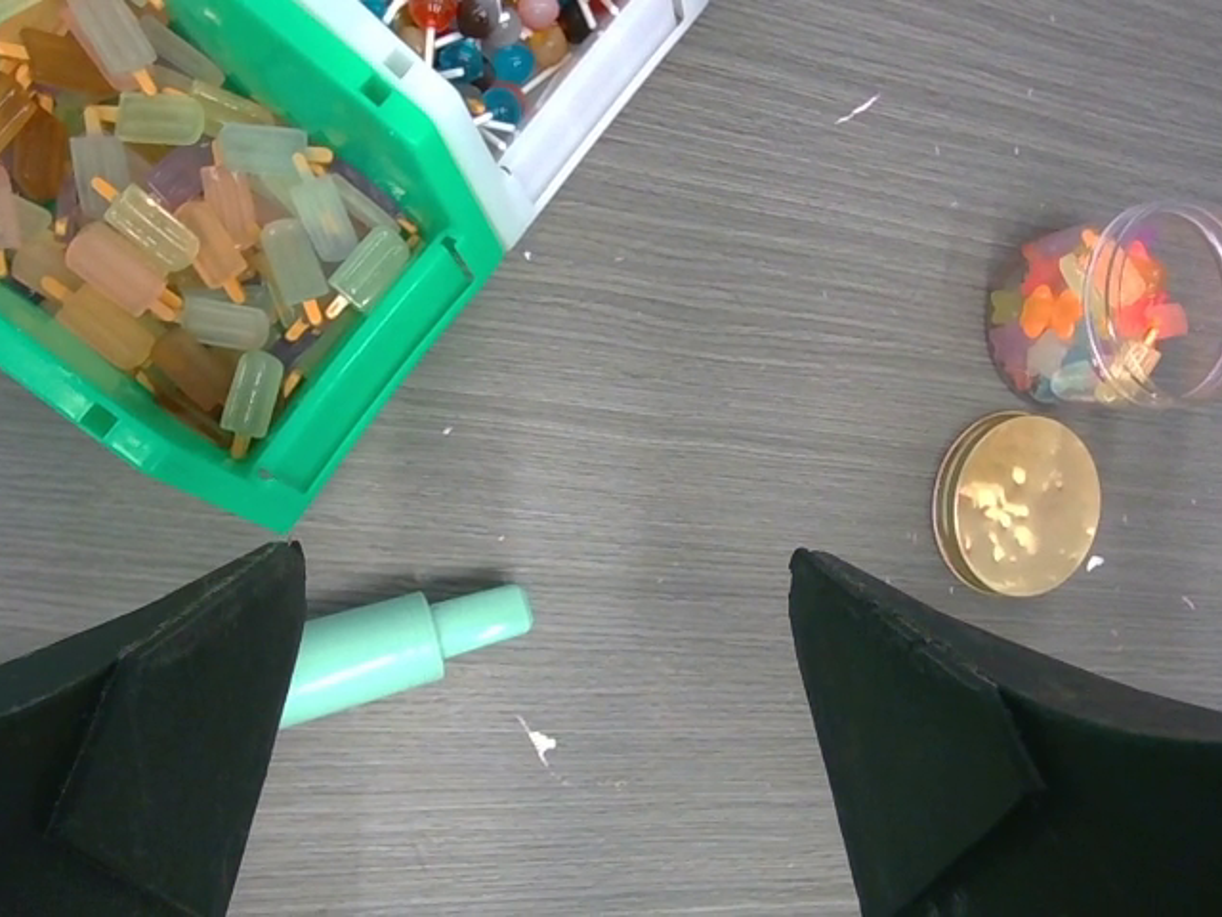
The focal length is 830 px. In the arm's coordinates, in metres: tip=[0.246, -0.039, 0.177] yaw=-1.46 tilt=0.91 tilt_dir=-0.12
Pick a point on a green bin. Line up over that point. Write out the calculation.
Green bin: at (287, 58)
Going straight down, the gripper lands at: (430, 512)
Error right in the picture ≈ -0.048 m
Error up in the picture ≈ 0.130 m
Picture right, in the arm's axes = (cos(yaw), sin(yaw)) = (cos(-1.46), sin(-1.46)) = (0.111, -0.994)
Picture up, in the arm's axes = (-sin(yaw), cos(yaw)) = (0.994, 0.111)
Move = error right × picture right + error up × picture up = -0.048 × (0.111, -0.994) + 0.130 × (0.994, 0.111) = (0.124, 0.062) m
Target = tip + move = (0.246, -0.039) + (0.124, 0.062) = (0.370, 0.023) m
Length of the move = √(0.124² + 0.062²) = 0.139 m
Lined up before moving (within 0.02 m)? 0.139 ≥ 0.02, so no
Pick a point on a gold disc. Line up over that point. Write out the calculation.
Gold disc: at (1016, 478)
Going straight down, the gripper lands at: (430, 512)
Error right in the picture ≈ 0.259 m
Error up in the picture ≈ 0.010 m
Picture right, in the arm's axes = (cos(yaw), sin(yaw)) = (cos(-1.46), sin(-1.46)) = (0.111, -0.994)
Picture up, in the arm's axes = (-sin(yaw), cos(yaw)) = (0.994, 0.111)
Move = error right × picture right + error up × picture up = 0.259 × (0.111, -0.994) + 0.010 × (0.994, 0.111) = (0.039, -0.256) m
Target = tip + move = (0.246, -0.039) + (0.039, -0.256) = (0.285, -0.295) m
Length of the move = √(0.039² + (-0.256)²) = 0.259 m
Lined up before moving (within 0.02 m)? 0.259 ≥ 0.02, so no
